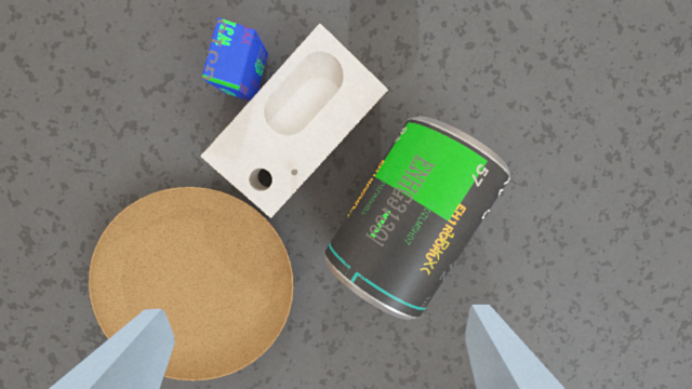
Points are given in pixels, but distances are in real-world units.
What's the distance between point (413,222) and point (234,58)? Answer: 14 cm
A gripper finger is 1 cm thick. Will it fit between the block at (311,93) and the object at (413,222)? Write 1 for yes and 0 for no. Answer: 1
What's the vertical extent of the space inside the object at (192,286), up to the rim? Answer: 1 cm
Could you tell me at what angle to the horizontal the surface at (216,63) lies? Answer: 0°
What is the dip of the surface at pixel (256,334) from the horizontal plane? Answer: 22°
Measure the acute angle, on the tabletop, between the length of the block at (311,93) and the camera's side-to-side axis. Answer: 47°
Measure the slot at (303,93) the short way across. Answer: 3 cm
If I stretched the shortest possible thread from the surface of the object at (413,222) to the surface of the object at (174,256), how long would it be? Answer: 3 cm
